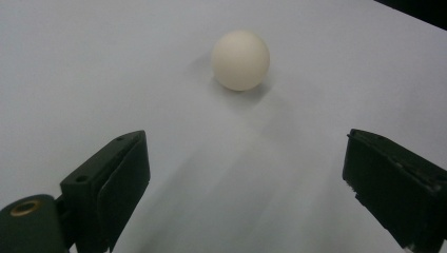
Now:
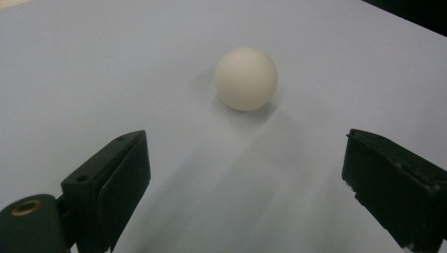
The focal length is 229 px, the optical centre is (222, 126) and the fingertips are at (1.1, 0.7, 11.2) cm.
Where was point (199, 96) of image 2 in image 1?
[197, 80]
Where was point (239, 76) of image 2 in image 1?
[234, 57]
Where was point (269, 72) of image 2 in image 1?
[262, 54]
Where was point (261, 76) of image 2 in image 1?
[255, 58]
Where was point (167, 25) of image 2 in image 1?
[165, 15]
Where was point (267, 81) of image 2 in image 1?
[260, 63]
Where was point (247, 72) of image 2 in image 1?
[241, 52]
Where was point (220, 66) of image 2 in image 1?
[216, 49]
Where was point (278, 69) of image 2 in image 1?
[270, 50]
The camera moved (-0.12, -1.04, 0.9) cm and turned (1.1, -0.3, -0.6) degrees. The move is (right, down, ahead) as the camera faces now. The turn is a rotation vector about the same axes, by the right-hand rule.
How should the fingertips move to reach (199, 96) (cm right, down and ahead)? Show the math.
Same point in image 1: (197, 80)
Lens distortion: small
Corrected for the turn = (197, 80) rotated by (-1.1, 0.3, 0.6) degrees = (199, 84)
Shift in y = 84 − 96 = -12 px
Pixels from centre = 84 − 126 = -42 px
Depth = (focal length × move down − pixels from centre × move ahead) / shift = (229 × (-1.04) − (-42) × 0.9) / (-12) = (-238.16 − (-37.8)) / (-12) = -200.36 / (-12) = 16.7 cm
Right of the camera = (x − centre x) × depth / focal length = (199 − 222) × 16.7 / 229 = -1.7 cm
Down from the camera = (y − centre y) × depth / focal length = (96 − 126) × 16.7 / 229 = -2.2 cm
Offset = (right, down, depth) − fingertips = (-1.7, -2.2, 16.7) − (1.1, 0.7, 11.2) = (-2.8, -2.9, 5.5) cm
Is that point where the fingertips would close? no
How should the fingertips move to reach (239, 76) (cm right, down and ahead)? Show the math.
Same point in image 1: (234, 57)
Lens distortion: small
Corrected for the turn = (234, 57) rotated by (-1.1, 0.3, 0.6) degrees = (236, 62)
Shift in y = 62 − 76 = -14 px
Pixels from centre = 62 − 126 = -64 px
Depth = (focal length × move down − pixels from centre × move ahead) / shift = (229 × (-1.04) − (-64) × 0.9) / (-14) = (-238.16 − (-57.6)) / (-14) = -180.56 / (-14) = 12.9 cm
Right of the camera = (x − centre x) × depth / focal length = (239 − 222) × 12.9 / 229 = 1.0 cm
Down from the camera = (y − centre y) × depth / focal length = (76 − 126) × 12.9 / 229 = -2.8 cm
Offset = (right, down, depth) − fingertips = (1.0, -2.8, 12.9) − (1.1, 0.7, 11.2) = (-0.1, -3.5, 1.7) cm
Is that point where the fingertips would close? no
